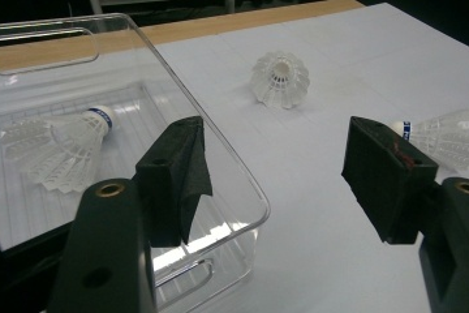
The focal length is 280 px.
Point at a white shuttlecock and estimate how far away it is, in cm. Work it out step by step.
Position in the image: (54, 144)
Opposite edges: (55, 116), (68, 190)
Size in pixels = √((68 − 55)² + (190 − 116)²) = 75 px
Actual size ≈ 5.8 cm
Distance = focal length × actual size ÷ size in pixels = 280 × 5.8 ÷ 75 = 21.7 cm
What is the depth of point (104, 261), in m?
0.05
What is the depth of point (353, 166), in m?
0.11
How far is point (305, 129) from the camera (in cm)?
30.5
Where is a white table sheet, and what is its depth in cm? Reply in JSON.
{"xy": [395, 72], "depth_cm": 41.3}
